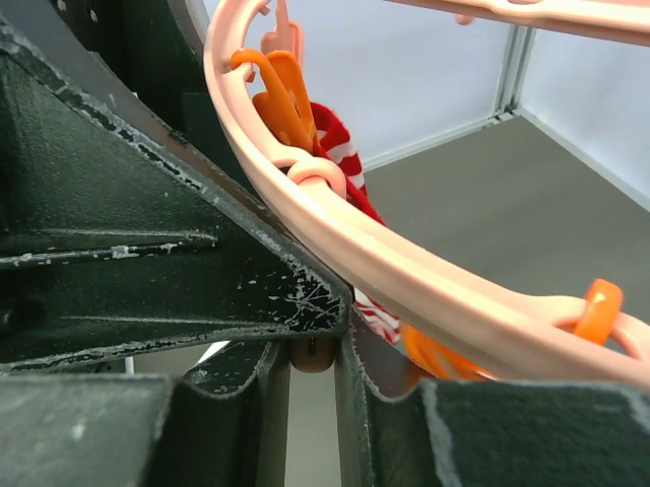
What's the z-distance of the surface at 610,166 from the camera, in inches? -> Approximately 23.5 inches.
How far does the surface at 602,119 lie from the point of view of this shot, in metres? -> 0.583 metres.
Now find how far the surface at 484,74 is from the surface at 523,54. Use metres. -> Best guess: 0.066 metres.
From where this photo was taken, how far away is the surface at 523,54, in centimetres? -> Its depth is about 66.8 centimetres.
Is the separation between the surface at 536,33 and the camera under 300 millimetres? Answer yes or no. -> No
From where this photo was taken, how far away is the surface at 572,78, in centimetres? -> Estimated at 60.8 centimetres.
